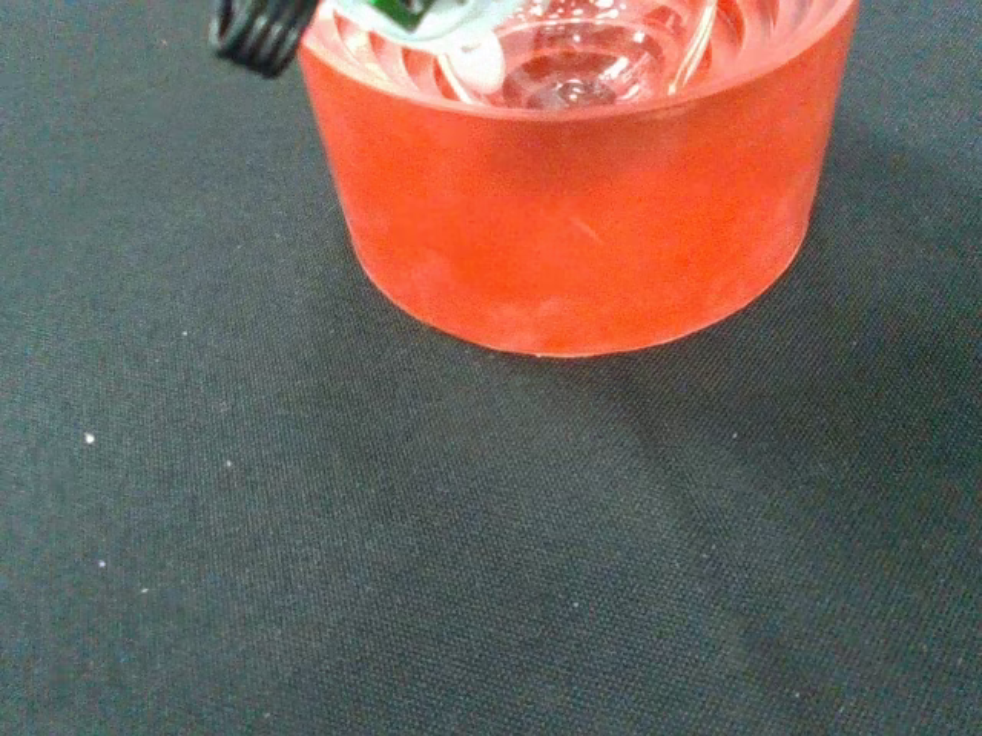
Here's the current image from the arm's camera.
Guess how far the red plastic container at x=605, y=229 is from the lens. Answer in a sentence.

The camera depth at the red plastic container at x=605, y=229 is 14.1 cm.

